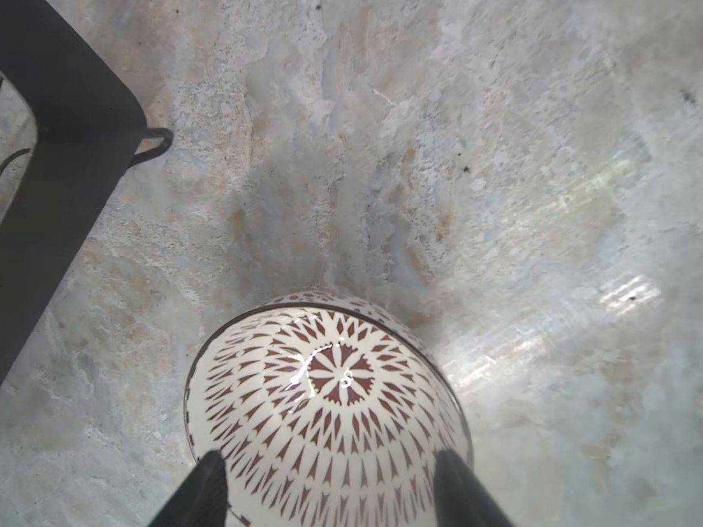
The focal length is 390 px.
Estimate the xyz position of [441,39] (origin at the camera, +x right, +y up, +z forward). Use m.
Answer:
(0.035, 0.083, 0.154)

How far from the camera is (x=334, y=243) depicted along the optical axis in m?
0.19

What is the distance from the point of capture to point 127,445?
25.7 cm

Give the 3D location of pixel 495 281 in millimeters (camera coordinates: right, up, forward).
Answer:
(64, -7, 179)

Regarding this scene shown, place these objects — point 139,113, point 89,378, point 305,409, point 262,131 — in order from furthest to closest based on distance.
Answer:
point 89,378 > point 305,409 > point 262,131 > point 139,113

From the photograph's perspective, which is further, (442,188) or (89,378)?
(89,378)

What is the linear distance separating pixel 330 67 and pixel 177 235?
11.2 centimetres

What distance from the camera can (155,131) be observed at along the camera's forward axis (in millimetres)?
169

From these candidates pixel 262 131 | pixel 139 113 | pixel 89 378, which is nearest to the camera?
pixel 139 113

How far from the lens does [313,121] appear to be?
172 mm

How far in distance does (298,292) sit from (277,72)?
0.10 meters

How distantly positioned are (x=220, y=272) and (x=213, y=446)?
7.9 centimetres

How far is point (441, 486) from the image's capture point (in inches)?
3.75

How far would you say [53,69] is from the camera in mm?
128

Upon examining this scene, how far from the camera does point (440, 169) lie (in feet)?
0.56

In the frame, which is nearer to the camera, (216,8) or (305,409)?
(216,8)

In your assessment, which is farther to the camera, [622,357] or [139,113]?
[622,357]

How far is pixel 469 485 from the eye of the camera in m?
0.08

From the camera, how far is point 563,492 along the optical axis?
0.674ft

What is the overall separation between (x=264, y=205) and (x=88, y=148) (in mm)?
75

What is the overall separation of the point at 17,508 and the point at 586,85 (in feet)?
1.52

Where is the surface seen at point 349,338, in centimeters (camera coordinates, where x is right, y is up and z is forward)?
(-0.2, -3.4, 19.2)
